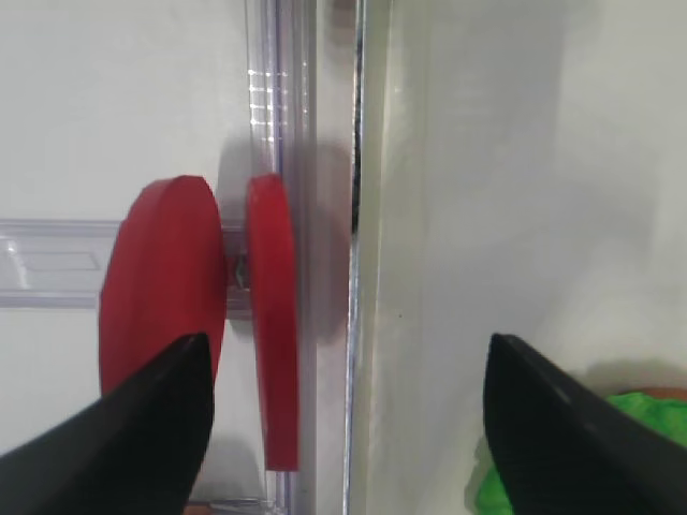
Question: Give me the range from the camera to the spot at 159,355. Reply in plain English.
Answer: About 10.4 cm.

Question: Give me the range from the camera to the spot at 437,357. Reply in plain English.
Answer: About 20.9 cm.

Question: Give me the range from the camera to the spot at 498,115. Reply in plain English.
Answer: About 17.9 cm.

Question: Give me the range from the camera to the spot at 259,338. Reply in plain English.
Answer: About 11.8 cm.

